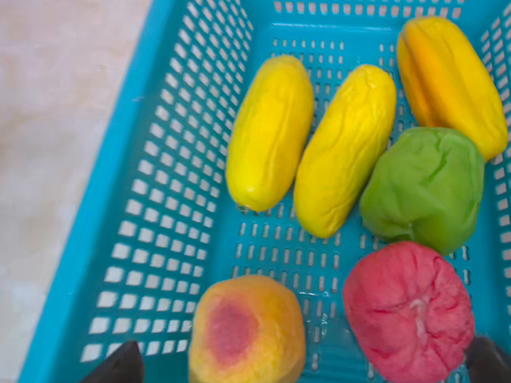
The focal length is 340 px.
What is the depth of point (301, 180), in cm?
22.7
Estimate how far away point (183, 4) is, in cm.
21.9
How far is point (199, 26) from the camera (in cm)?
23.6
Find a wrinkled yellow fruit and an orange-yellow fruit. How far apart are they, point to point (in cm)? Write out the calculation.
Wrinkled yellow fruit: pixel (348, 143), depth ≈ 22.5 cm
Orange-yellow fruit: pixel (248, 344), depth ≈ 15.7 cm
Gap in the image plane ≈ 10.8 cm
Depth gap = 22.5 - 15.7 = 6.8 cm
Distance = √(gap in the image plane² + depth gap²) = √(10.8² + 6.8²) = 12.8 cm
